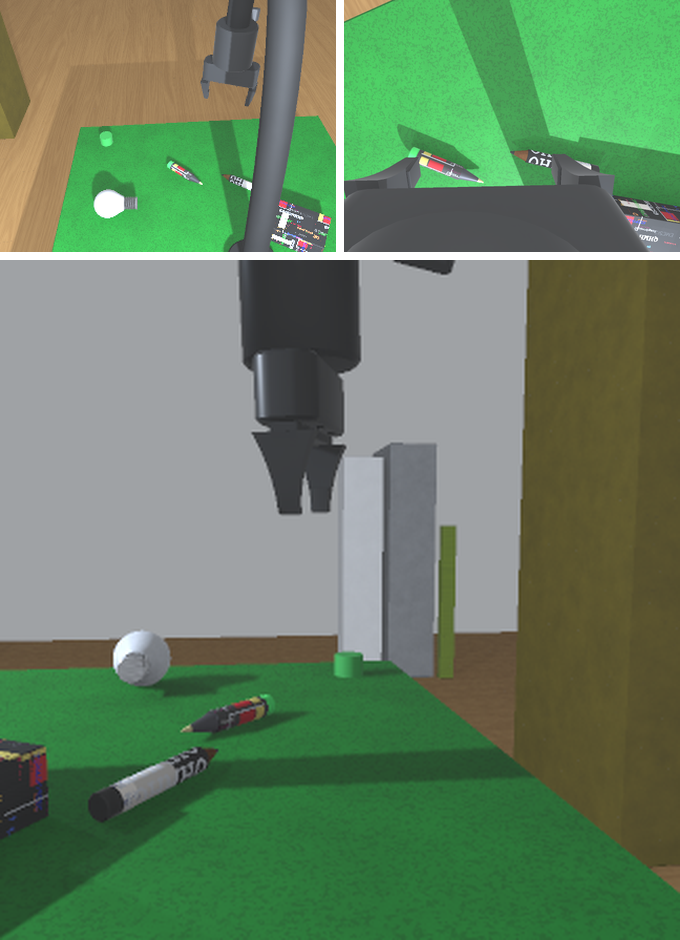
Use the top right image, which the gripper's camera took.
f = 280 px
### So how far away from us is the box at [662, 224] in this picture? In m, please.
about 0.321 m

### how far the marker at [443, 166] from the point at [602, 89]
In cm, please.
about 20.5 cm

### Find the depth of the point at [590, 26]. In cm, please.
about 29.4 cm

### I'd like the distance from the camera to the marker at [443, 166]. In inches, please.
about 12.9 in

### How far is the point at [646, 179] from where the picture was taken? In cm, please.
about 34.8 cm

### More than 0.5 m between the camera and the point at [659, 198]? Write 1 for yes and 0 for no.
0

